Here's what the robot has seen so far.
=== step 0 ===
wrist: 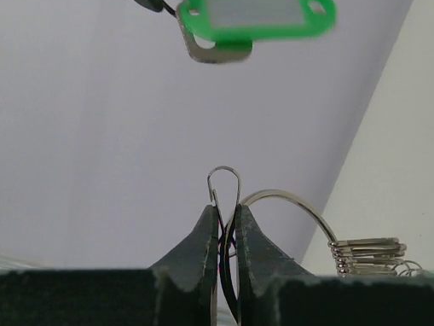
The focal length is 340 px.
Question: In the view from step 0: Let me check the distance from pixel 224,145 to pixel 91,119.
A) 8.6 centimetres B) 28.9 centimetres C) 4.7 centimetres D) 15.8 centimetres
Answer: B) 28.9 centimetres

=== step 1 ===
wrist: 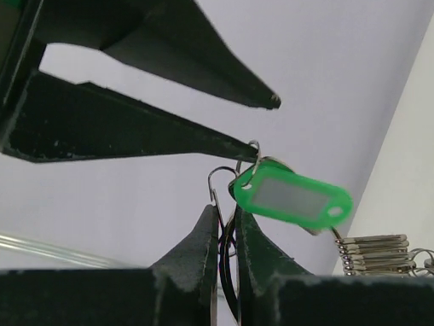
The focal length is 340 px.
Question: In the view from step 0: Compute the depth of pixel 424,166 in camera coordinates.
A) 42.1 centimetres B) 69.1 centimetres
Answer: A) 42.1 centimetres

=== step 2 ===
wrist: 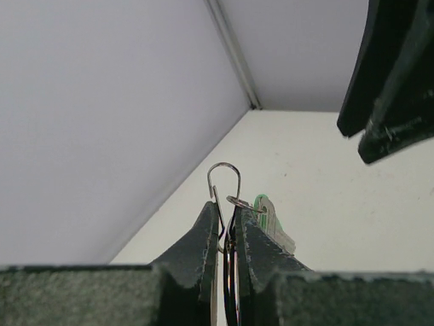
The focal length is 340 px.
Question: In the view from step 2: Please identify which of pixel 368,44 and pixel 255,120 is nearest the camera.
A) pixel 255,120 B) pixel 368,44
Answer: B) pixel 368,44

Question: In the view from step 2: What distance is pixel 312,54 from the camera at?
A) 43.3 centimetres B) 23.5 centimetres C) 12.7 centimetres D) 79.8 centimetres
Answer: D) 79.8 centimetres

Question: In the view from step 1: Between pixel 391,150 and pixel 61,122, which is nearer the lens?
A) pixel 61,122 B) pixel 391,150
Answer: A) pixel 61,122

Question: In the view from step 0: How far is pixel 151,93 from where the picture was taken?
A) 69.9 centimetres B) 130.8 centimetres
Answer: A) 69.9 centimetres

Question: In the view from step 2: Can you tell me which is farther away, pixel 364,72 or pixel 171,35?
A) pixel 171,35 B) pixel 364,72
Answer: A) pixel 171,35

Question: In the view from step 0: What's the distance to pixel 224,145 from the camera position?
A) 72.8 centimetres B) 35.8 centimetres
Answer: A) 72.8 centimetres

